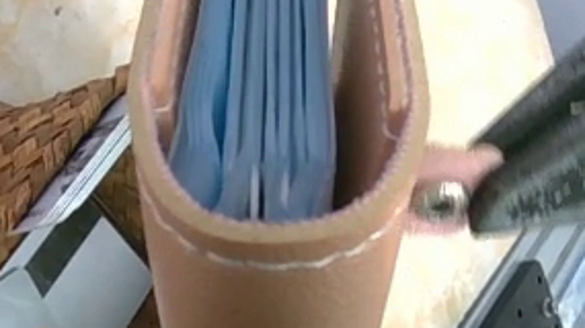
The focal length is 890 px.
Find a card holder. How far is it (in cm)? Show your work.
Location: (274, 279)
Edge pixels: (153, 275), (391, 272)
Size in pixels = √((391 - 153)² + (275 - 272)²) = 238 px
True size ≈ 1.8 cm
Depth = focal length × true size / size in pixels = 890 × 1.8 / 238 = 6.7 cm
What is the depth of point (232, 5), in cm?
8.9
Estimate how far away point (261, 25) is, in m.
0.09
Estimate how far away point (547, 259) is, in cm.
63.8
